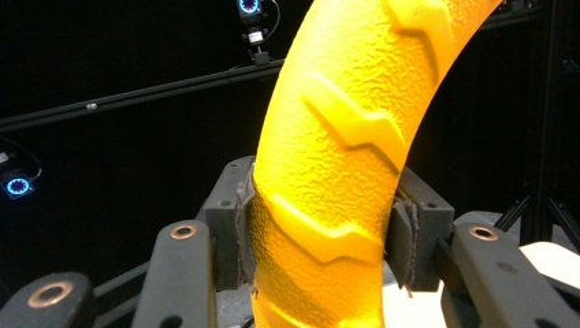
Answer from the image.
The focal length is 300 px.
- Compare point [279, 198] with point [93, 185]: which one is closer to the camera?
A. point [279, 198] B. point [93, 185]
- A
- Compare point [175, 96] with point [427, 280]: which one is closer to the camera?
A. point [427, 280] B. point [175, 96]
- A
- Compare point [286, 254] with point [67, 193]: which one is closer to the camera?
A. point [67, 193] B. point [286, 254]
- B
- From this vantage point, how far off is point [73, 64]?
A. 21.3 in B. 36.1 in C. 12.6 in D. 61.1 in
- B
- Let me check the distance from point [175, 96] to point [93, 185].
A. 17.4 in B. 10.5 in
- A
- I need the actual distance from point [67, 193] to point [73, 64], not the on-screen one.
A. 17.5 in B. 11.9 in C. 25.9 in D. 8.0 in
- A
